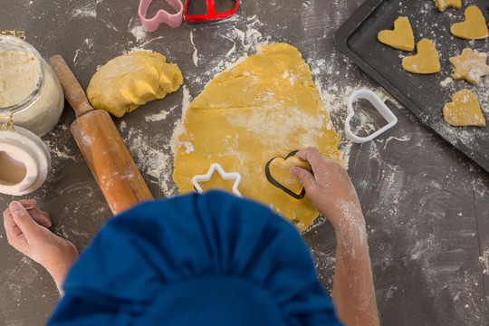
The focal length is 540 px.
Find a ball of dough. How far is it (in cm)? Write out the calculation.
Position in the image: (132, 81)
Opposite edges: (87, 95), (179, 69)
Size in pixels = √((179 − 87)² + (95 − 69)²) = 96 px
Physical size ≈ 12.8 cm
Depth = focal length × physical size ÷ size in pixels = 540 × 12.8 ÷ 96 = 72.0 cm
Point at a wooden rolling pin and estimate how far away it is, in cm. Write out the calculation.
Position in the image: (102, 146)
Opposite edges: (55, 55), (133, 204)
Size in pixels = √((133 − 55)² + (204 − 55)²) = 168 px
Physical size ≈ 21.8 cm
Depth = focal length × physical size ÷ size in pixels = 540 × 21.8 ÷ 168 = 70.1 cm
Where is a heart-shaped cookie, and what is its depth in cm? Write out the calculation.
Position in the image: (285, 175)
Opposite edges: (275, 157), (302, 197)
Size in pixels = √((302 − 275)² + (197 − 157)²) = 48 px
Physical size ≈ 6.6 cm
Depth = focal length × physical size ÷ size in pixels = 540 × 6.6 ÷ 48 = 74.2 cm
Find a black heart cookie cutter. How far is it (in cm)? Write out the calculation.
Position in the image: (279, 184)
Opposite edges: (270, 160), (296, 198)
Size in pixels = √((296 − 270)² + (198 − 160)²) = 46 px
Physical size ≈ 6.3 cm
Depth = focal length × physical size ÷ size in pixels = 540 × 6.3 ÷ 46 = 74.0 cm
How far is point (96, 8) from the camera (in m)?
0.780
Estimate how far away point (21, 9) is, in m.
0.774
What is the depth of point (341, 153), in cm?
75.7
